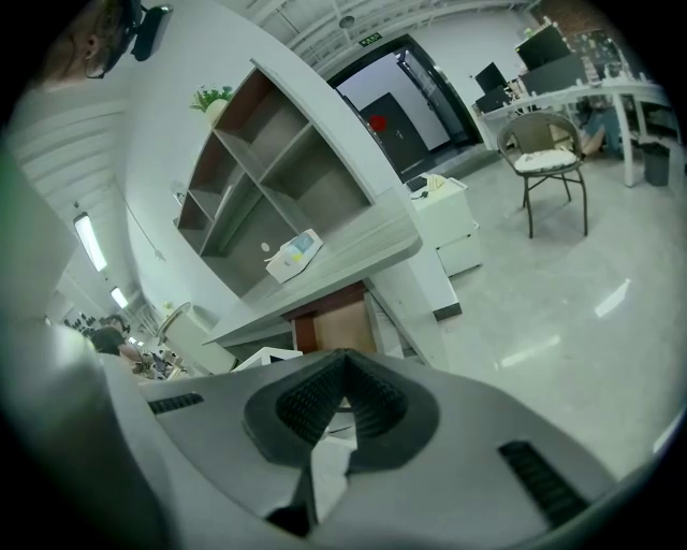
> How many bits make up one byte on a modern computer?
Eight bits.
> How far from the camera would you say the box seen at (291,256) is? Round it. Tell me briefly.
Around 0.29 meters.
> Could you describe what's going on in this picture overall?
This is a wide, tilted fisheye view of a bright indoor workspace with white walls and a shiny pale floor. A grey desk with shelves stands in the middle, with a gripper in the foreground. Further back there are a doorway, a chair and a table with monitors.
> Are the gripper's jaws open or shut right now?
The gripper's jaws look closed, with their tips meeting.
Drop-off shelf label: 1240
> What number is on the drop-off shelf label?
The drop-off shelf label is 1240.
